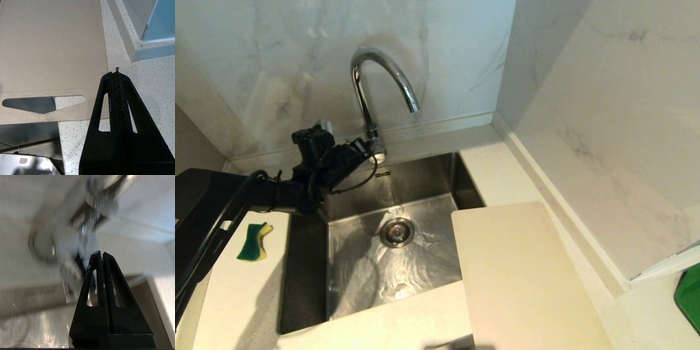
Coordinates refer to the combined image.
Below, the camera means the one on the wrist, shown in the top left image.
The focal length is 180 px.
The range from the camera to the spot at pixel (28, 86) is 35.1 centimeters.
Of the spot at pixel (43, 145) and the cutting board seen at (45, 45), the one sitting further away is the spot at pixel (43, 145).
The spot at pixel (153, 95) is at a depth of 34.8 centimeters.
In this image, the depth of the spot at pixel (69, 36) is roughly 40.7 centimeters.
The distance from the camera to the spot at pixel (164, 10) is 28.2 centimeters.
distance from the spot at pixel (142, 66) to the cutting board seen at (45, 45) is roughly 21.9 centimeters
